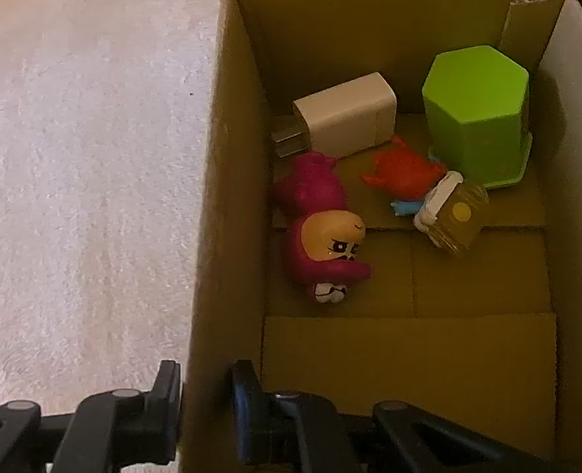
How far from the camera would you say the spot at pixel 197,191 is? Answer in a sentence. The picture puts the spot at pixel 197,191 at a depth of 25 centimeters.
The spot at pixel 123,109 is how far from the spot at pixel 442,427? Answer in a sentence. The estimated distance from the spot at pixel 123,109 to the spot at pixel 442,427 is 26 centimeters.
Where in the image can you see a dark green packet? No dark green packet in view, so I can't say.
